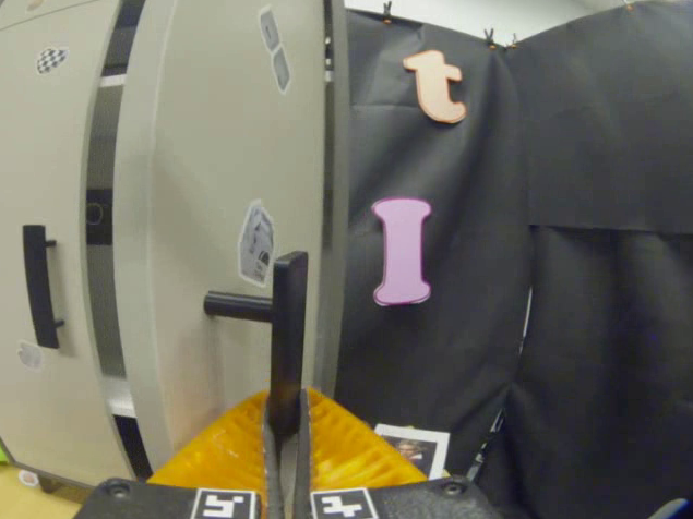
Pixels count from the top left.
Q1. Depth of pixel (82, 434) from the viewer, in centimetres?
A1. around 31cm

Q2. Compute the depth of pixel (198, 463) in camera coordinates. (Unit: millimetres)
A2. around 76mm

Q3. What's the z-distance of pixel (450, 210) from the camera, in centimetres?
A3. around 93cm

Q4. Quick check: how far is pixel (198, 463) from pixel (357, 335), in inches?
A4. around 34in

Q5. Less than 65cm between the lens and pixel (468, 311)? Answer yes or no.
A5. no

